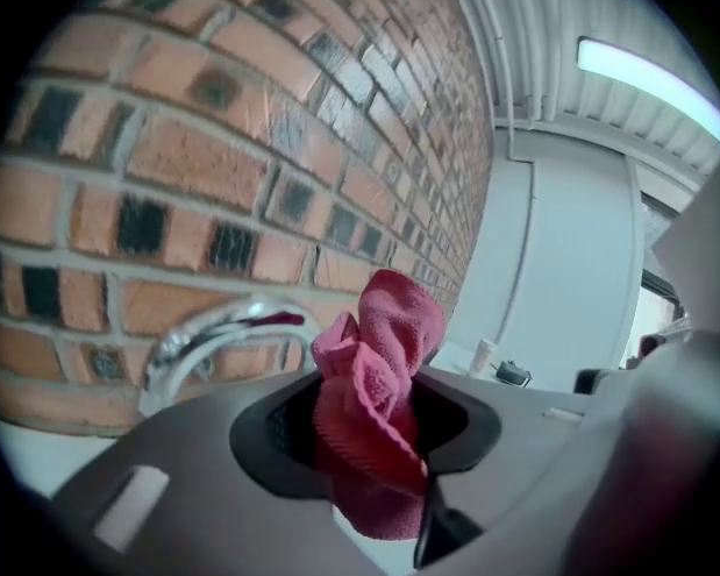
Query: Compare the depth of the crumpled pink cloth located at (376, 384) and the spot at pixel (371, 312). Which is farther? Tell me briefly.
Result: The more distant is the spot at pixel (371, 312).
Query: How far is the spot at pixel (356, 294) from me, looking through this camera? (in metres) Tell me briefly.
Result: 0.295 meters from the camera.
Query: Estimate the camera's range to the spot at pixel (379, 392). (in metres) Tell me briefly.
Result: Looks like 0.069 meters.
Query: Distance, the crumpled pink cloth located at (376, 384) to the spot at pixel (379, 392)? (in metres) Tell me briefly.
Result: They're about 0.004 meters apart.
Query: Estimate how far from the lens the spot at pixel (264, 350) is. (in metres) Tell me briefly.
Result: Estimated at 0.196 meters.
Query: Distance from camera: which is greater, the spot at pixel (490, 218) or the spot at pixel (242, 220)? Tell me briefly.
Result: The spot at pixel (490, 218), by depth.
